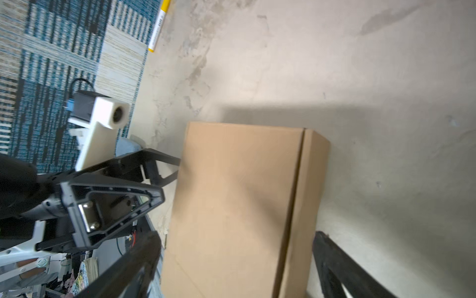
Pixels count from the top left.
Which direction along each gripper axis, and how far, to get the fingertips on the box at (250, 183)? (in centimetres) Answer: About 1.1 cm to the right, 0.3 cm up and 4.7 cm forward.
